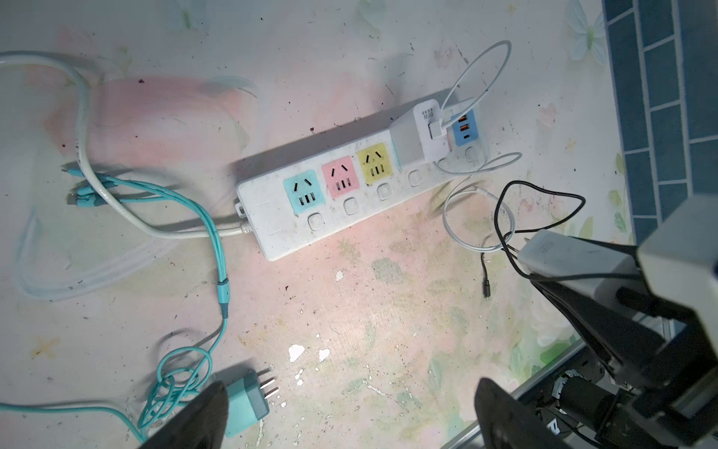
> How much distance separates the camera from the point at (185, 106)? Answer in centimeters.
The depth is 24.0 centimeters.
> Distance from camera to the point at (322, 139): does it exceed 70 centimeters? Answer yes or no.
no
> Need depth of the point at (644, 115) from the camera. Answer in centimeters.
Its depth is about 44.2 centimeters.
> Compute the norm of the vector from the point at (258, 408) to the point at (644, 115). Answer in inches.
The distance is about 29.1 inches.
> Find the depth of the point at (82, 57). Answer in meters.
The point at (82, 57) sits about 0.214 meters away.
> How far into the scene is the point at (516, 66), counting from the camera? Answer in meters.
0.353 meters from the camera.
